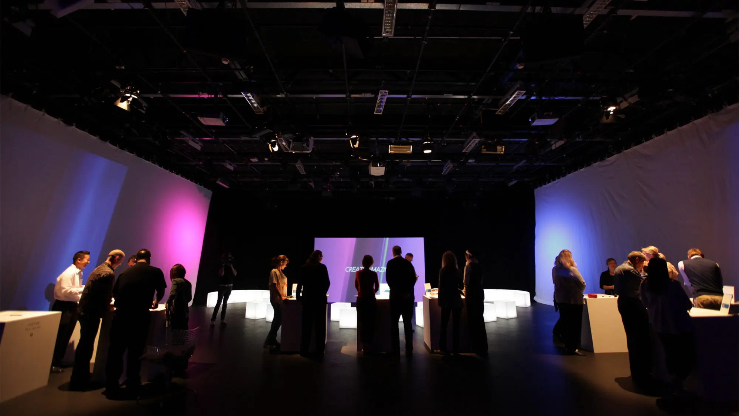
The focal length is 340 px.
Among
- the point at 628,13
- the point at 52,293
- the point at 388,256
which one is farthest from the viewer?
the point at 388,256

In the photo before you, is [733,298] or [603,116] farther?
[603,116]

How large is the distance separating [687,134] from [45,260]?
1049 cm

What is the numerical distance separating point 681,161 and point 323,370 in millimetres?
6618

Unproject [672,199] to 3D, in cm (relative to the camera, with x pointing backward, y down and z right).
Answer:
(-583, -15, 524)

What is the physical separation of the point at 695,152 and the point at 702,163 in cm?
22

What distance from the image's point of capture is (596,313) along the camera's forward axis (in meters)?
4.96

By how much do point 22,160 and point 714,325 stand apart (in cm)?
866

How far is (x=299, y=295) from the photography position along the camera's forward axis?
16.0ft

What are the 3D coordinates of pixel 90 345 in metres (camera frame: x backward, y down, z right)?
(-3.60, 1.46, -2.98)

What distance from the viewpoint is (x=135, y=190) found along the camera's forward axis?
24.1 ft

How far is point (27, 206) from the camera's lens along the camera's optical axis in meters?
4.94

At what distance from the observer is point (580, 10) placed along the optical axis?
3.78m

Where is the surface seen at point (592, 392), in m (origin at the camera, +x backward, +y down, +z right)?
(-3.42, 1.87, 2.27)

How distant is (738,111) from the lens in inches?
187

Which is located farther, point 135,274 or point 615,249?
point 615,249

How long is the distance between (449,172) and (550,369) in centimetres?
624

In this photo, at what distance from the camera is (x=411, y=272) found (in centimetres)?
488

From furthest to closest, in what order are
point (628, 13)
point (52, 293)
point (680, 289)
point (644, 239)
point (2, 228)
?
point (644, 239), point (52, 293), point (2, 228), point (628, 13), point (680, 289)

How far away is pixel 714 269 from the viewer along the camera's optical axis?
13.7 ft

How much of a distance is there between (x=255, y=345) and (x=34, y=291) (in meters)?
3.37

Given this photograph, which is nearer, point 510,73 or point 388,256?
point 510,73

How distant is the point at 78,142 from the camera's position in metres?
5.90
